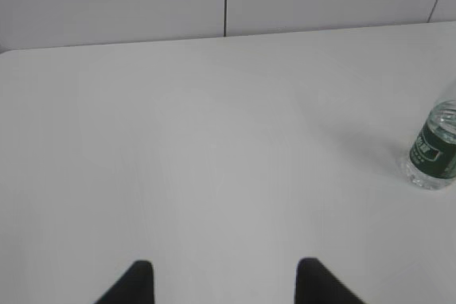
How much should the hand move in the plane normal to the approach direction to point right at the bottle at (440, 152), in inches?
It's 9.2 inches right and 2.3 inches down in the gripper's frame.
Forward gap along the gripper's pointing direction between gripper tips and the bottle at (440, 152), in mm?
I'd say 300 millimetres.
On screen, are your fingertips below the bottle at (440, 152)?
Yes.
